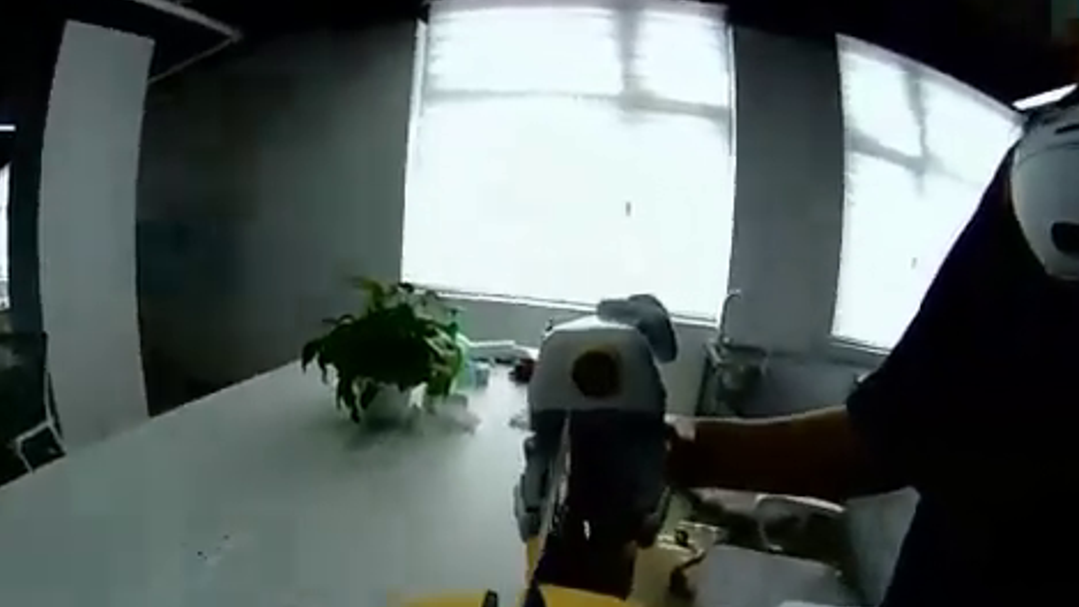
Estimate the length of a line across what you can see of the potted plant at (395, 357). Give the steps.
True size: about 31.2 cm
Edge pixels: (344, 316), (440, 394)
Apparent size = sqrt((440 - 344)^2 + (394 - 316)^2) = 124 px
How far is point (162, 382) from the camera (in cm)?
332.8
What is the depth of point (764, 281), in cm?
213.6
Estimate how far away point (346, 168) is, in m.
2.584
